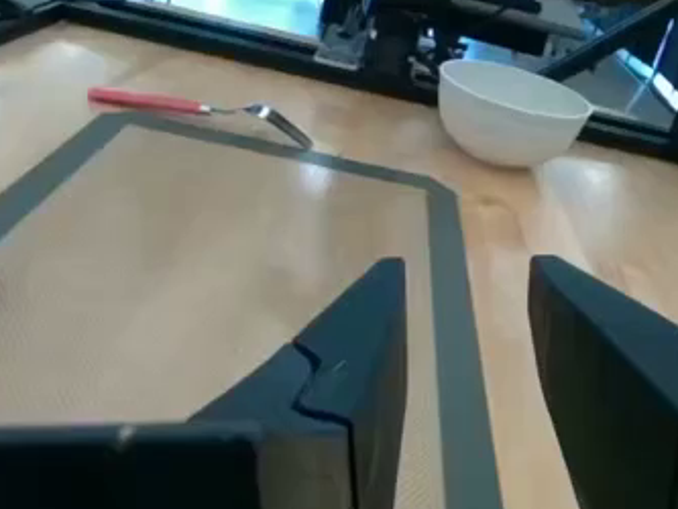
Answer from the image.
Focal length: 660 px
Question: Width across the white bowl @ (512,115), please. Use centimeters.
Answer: approx. 13.0 cm

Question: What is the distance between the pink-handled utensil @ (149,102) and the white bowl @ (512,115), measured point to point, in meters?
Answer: approx. 0.312 m

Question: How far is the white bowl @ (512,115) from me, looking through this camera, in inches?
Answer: approx. 22.7 in

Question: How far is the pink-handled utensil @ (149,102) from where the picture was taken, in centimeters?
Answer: approx. 56.1 cm

